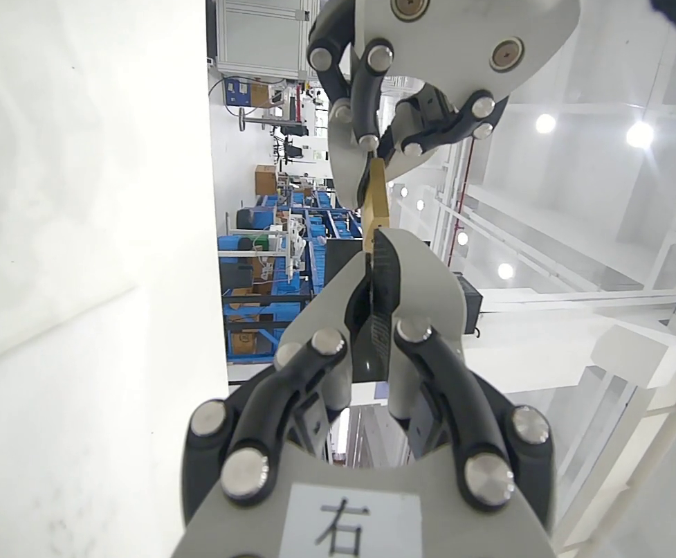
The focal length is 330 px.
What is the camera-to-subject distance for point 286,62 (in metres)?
2.798

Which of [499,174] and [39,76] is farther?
[499,174]

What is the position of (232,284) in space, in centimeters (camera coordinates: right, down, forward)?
(-81.5, 3.0, 267.3)

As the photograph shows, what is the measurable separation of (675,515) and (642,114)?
17.709 ft

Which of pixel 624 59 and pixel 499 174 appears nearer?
pixel 624 59

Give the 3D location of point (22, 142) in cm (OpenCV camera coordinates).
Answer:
(-15.4, -6.5, 15.0)

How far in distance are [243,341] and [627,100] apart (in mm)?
5676

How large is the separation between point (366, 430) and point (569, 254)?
255.96 inches

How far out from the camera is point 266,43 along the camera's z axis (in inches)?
107.30

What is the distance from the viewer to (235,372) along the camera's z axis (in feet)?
12.197

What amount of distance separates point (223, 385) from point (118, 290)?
0.407 meters

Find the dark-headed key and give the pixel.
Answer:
(375,316)

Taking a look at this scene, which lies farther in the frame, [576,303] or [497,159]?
[497,159]

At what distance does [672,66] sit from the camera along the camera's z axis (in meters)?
3.210

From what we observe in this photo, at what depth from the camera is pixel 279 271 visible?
3.605 metres

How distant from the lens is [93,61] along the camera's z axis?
0.631 feet

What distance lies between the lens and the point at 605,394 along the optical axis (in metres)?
4.758

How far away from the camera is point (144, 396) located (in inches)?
11.98
